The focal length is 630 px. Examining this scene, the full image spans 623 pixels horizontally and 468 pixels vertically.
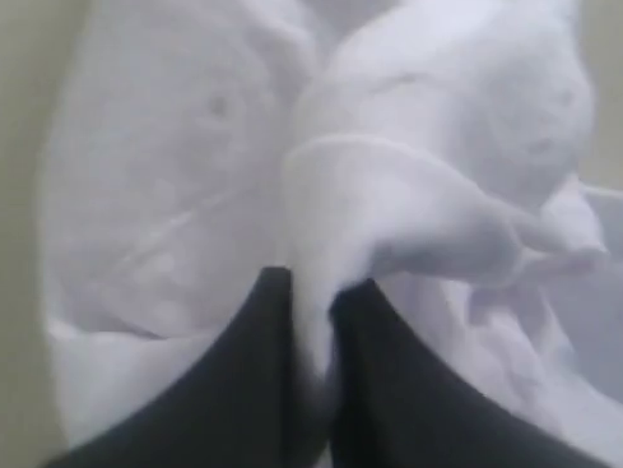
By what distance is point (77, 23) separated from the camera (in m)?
0.252

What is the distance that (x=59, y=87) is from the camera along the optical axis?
0.251 m

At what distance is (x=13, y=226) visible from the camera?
0.247 meters

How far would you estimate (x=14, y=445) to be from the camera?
0.244 m

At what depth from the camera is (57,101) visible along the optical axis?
0.250 m

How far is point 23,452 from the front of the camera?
24.5cm

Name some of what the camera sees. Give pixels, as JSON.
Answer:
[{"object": "white T-shirt", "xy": [415, 143]}]

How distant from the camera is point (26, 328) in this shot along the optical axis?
0.809ft

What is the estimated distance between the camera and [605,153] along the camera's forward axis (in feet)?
0.955
